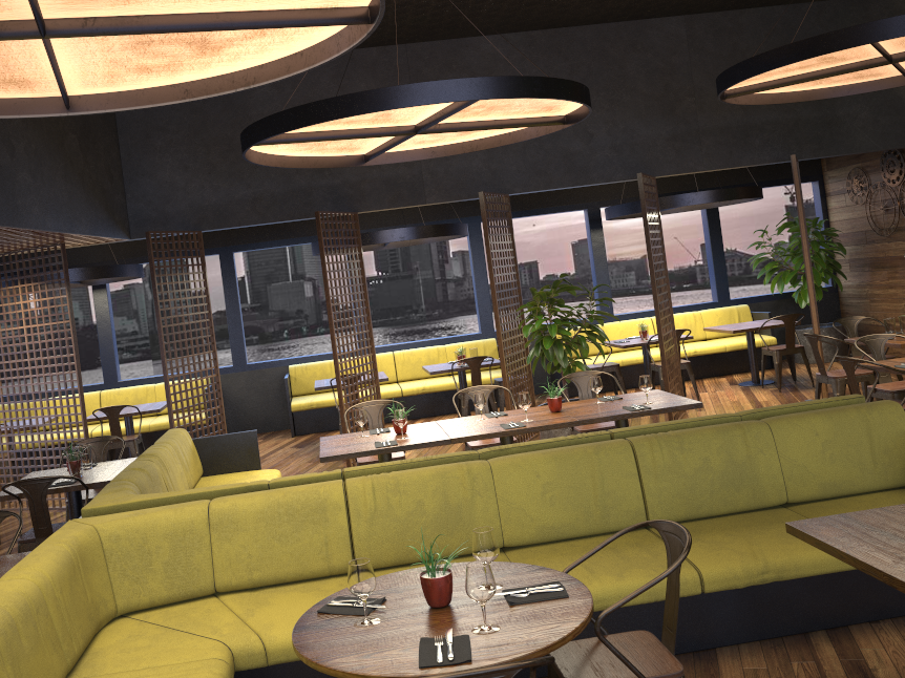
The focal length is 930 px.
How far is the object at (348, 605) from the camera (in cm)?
326.5
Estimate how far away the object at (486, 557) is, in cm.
329.1
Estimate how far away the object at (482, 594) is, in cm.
290.9
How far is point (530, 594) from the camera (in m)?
3.155
